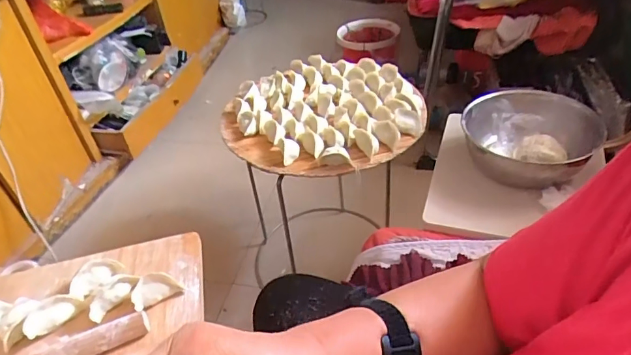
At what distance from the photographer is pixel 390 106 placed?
88.8 cm

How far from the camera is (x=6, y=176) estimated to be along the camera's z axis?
45.80 inches

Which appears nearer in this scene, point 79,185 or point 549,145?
point 549,145

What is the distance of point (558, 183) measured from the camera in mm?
760

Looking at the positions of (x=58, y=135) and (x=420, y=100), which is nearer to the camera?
(x=420, y=100)

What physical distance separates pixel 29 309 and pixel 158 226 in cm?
93.4

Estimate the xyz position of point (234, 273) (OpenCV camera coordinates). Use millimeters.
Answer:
(-215, 253, 1197)

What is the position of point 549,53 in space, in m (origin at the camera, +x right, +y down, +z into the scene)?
(0.662, -0.352, 1.281)

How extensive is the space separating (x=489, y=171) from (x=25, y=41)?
1241mm

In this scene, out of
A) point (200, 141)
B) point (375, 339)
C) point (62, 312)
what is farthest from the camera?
point (200, 141)

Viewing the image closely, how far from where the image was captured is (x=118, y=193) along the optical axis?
1508mm

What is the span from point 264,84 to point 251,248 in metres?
0.466

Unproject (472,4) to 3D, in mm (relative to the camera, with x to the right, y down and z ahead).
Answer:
(436, -480, 1258)

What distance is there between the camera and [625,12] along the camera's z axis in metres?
1.308

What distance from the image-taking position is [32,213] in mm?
1292

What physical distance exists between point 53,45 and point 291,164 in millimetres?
1064

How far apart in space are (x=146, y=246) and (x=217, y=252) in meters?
0.619

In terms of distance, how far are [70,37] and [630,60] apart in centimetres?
164.3

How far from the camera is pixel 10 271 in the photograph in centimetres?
60.4

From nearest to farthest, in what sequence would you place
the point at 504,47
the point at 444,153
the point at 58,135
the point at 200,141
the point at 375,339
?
the point at 375,339 < the point at 444,153 < the point at 504,47 < the point at 58,135 < the point at 200,141

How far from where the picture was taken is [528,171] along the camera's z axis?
0.737 m

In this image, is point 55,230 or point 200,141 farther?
point 200,141

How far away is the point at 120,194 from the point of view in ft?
4.922
